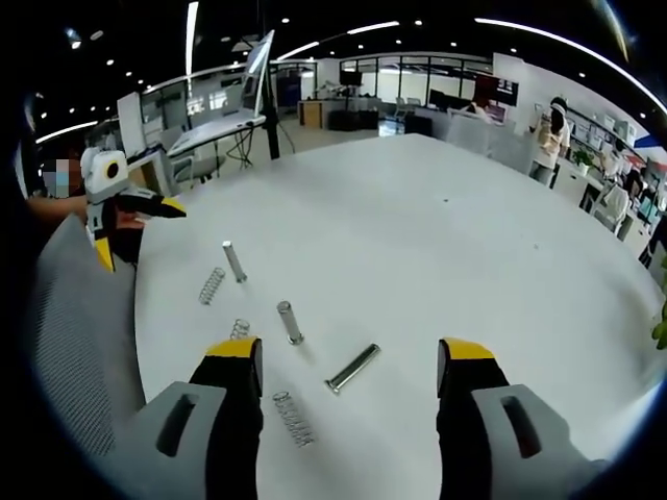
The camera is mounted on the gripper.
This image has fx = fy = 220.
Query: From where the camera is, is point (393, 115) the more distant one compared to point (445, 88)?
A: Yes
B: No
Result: A
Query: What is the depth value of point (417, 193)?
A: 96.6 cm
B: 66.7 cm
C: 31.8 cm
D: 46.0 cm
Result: D
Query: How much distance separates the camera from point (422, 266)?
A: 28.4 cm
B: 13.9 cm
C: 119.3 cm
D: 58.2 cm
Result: A
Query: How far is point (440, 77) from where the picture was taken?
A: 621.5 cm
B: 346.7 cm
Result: B
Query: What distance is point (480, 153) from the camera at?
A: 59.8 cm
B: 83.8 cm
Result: B
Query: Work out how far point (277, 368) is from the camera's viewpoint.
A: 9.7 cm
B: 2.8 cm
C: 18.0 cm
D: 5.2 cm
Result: C
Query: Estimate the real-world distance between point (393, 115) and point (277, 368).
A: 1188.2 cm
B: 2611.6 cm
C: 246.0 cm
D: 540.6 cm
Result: D
